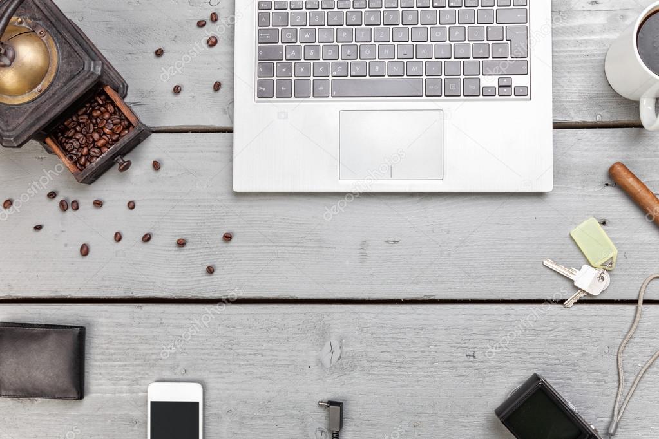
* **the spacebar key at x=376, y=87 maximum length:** 9.2 cm
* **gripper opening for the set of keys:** 7.2 cm
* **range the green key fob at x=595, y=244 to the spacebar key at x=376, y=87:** 27.7 cm
